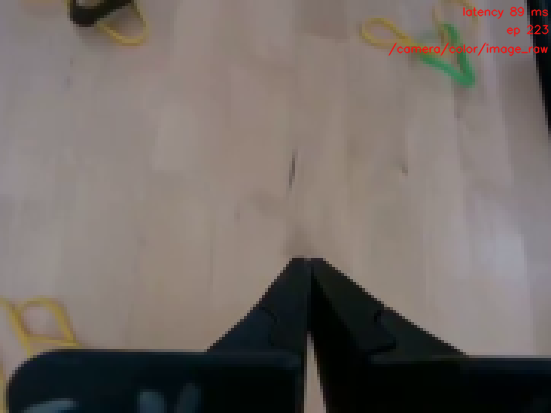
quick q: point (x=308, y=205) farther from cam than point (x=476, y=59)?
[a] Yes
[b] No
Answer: b
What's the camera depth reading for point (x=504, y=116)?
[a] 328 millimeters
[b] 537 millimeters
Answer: a
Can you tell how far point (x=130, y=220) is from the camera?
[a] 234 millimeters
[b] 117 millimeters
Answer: a
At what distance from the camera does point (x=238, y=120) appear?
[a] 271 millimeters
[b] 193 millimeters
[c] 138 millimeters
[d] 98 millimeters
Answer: a
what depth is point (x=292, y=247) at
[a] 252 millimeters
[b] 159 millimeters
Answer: a
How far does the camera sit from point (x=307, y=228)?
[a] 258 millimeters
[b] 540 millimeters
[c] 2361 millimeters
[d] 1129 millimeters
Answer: a
